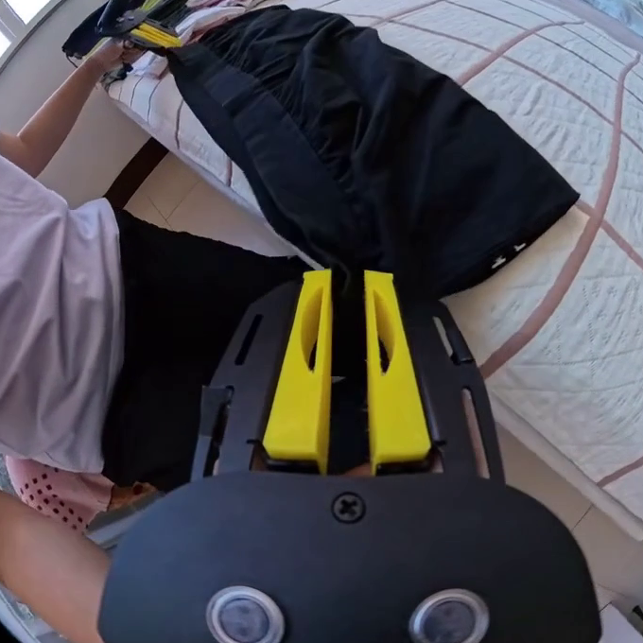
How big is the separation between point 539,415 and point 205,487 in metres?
0.244

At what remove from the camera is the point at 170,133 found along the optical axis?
371mm

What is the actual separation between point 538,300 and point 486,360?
0.065 meters

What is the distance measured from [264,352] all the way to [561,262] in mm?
211

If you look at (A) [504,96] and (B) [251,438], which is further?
(A) [504,96]

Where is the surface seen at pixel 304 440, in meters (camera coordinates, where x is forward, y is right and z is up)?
(0.065, -0.005, -0.030)

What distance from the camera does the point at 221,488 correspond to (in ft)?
0.167

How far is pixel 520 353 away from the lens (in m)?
0.166

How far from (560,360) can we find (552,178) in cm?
14.3

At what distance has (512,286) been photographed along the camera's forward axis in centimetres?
16.0

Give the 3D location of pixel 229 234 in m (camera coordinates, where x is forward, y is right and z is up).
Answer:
(0.979, -0.367, 0.336)

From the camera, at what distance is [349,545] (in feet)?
0.134

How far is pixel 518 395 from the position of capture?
177mm

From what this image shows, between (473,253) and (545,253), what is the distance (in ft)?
0.200

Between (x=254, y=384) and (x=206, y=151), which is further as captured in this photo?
(x=206, y=151)

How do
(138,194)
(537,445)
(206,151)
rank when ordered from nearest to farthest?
(537,445) < (206,151) < (138,194)

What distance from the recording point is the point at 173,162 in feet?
3.809

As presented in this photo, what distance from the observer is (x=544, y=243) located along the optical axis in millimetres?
148

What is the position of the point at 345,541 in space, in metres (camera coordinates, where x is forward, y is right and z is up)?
(0.041, 0.003, -0.043)

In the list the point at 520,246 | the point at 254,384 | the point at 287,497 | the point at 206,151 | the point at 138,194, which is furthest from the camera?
the point at 138,194

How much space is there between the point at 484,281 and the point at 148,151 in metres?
1.680

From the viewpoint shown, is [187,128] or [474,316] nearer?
[474,316]

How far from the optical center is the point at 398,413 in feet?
0.221
